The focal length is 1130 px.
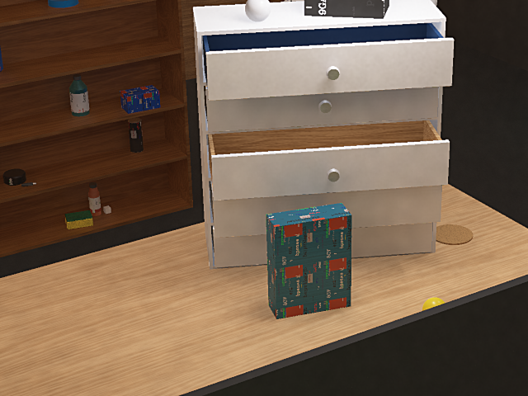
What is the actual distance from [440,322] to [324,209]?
1.427ft

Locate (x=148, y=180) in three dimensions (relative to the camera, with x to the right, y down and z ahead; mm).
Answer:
(-476, -73, 4636)

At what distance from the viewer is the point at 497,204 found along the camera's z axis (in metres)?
4.498

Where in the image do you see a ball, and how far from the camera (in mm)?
[257,10], 2353 mm

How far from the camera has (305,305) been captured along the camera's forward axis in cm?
237.9

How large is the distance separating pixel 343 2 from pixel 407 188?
0.424 meters

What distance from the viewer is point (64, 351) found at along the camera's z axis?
2.286m

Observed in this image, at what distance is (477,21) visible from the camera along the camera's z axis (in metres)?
6.184

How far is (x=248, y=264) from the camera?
256.8 centimetres

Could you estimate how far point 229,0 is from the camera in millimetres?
5876

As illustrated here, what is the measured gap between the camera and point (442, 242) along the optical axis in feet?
8.722

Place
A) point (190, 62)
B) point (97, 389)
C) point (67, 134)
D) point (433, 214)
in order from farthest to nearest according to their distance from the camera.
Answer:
point (190, 62)
point (67, 134)
point (433, 214)
point (97, 389)

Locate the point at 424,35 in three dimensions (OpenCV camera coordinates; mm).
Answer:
(350, -356, 2466)

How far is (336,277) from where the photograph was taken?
2372 millimetres

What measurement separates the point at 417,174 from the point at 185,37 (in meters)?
3.597

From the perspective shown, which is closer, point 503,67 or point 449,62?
point 449,62

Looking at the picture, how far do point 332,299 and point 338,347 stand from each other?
497mm

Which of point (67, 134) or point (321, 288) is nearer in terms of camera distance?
point (321, 288)
